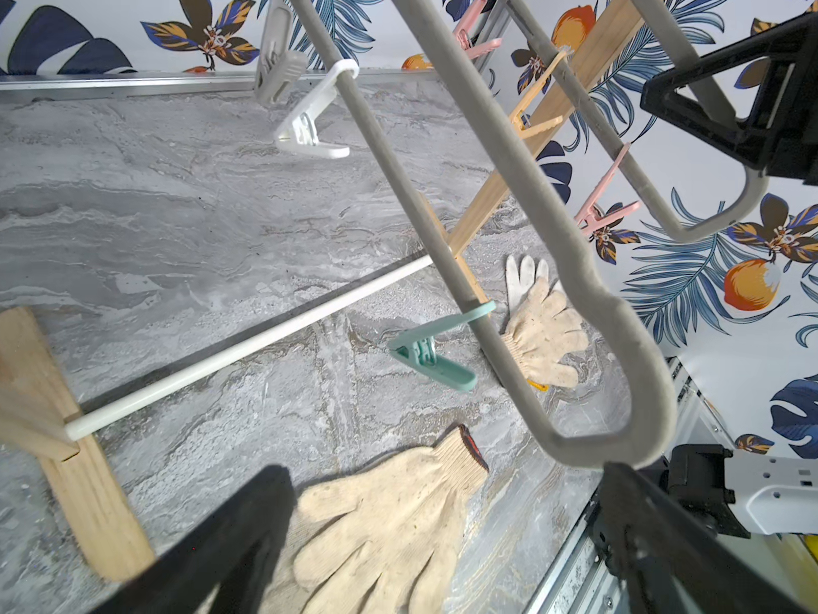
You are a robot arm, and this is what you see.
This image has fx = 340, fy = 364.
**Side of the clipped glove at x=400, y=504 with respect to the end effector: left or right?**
Confirmed: left.

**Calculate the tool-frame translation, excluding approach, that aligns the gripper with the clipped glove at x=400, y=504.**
It's 50 mm left and 252 mm down in the gripper's frame.

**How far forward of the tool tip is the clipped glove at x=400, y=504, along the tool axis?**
158 mm in the pointing direction.

